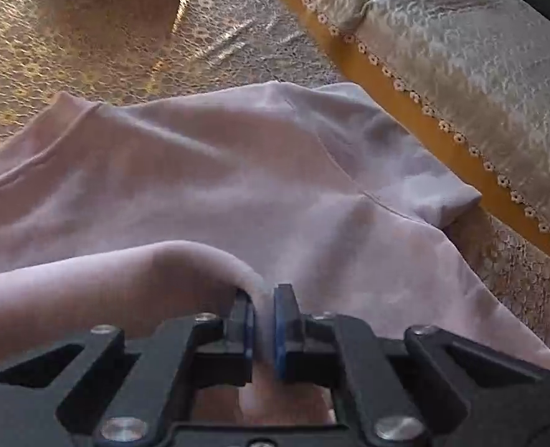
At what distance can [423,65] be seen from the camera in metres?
0.685

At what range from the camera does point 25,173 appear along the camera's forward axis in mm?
315

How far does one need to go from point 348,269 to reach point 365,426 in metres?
0.292

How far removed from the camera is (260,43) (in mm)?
483

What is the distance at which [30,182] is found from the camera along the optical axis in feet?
1.033

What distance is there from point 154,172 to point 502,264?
1.042 feet

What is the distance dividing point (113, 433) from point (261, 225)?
29.7 centimetres

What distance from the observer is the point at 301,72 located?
1.546 feet

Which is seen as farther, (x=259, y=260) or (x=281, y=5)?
(x=281, y=5)

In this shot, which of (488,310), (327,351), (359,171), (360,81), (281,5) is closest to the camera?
(327,351)

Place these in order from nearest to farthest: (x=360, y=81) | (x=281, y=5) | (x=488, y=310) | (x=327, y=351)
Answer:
(x=327, y=351) < (x=488, y=310) < (x=281, y=5) < (x=360, y=81)

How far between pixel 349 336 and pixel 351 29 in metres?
0.760

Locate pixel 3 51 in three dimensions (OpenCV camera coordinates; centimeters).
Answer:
(-28.5, -17.6, 40.0)

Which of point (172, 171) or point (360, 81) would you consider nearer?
point (172, 171)

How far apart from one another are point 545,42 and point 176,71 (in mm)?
814

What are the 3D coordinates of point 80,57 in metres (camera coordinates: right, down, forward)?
(-0.196, -0.165, 0.417)

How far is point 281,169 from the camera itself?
0.384 m

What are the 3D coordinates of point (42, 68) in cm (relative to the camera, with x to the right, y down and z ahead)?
(-23.0, -15.0, 39.9)

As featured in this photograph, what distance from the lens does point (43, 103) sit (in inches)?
14.85

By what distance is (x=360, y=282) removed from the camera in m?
0.344

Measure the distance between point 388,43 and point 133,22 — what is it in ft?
1.432

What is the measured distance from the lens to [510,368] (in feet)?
0.248

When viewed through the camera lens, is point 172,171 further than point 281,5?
No
